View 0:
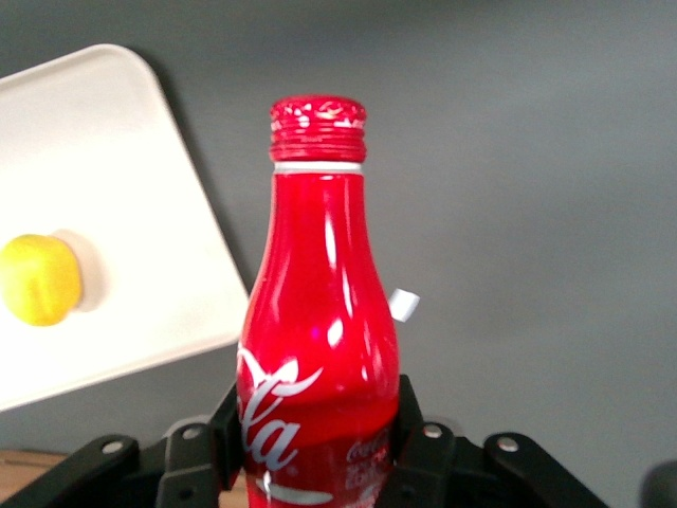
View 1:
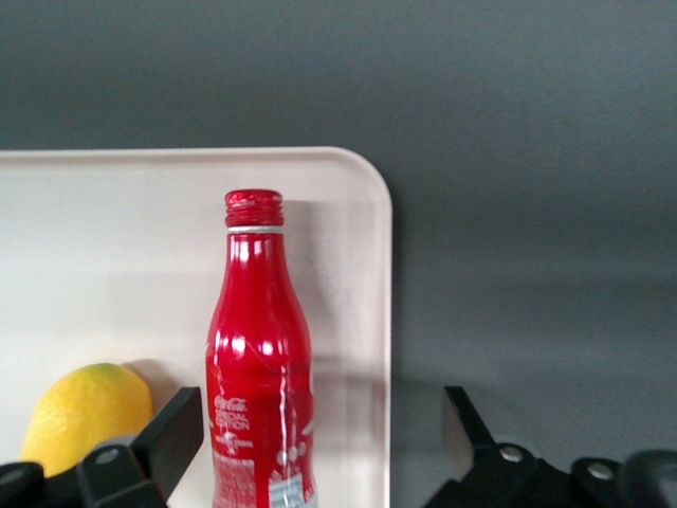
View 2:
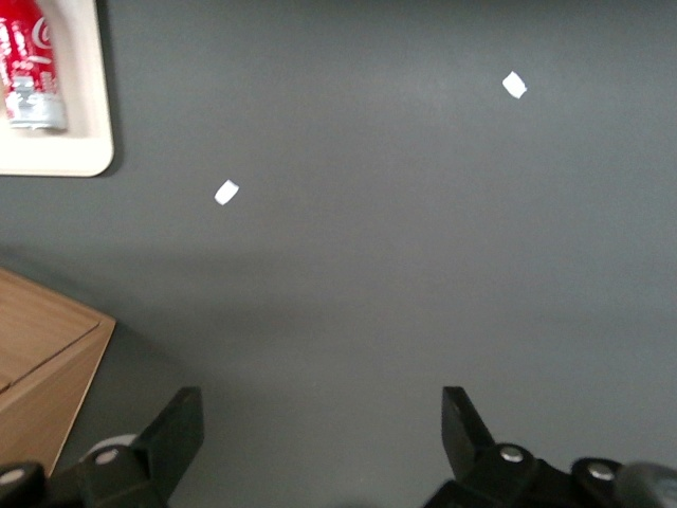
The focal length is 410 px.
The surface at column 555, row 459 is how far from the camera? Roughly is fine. 62 centimeters
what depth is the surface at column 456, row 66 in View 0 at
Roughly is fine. 32 centimeters
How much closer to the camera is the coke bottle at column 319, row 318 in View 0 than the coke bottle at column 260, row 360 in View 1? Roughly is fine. 7 centimeters
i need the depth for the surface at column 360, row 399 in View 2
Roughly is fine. 59 centimeters
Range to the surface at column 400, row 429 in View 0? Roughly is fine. 11 centimeters
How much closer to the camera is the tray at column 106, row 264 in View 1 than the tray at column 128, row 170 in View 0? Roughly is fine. 10 centimeters
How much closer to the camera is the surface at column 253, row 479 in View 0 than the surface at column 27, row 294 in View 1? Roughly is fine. 12 centimeters
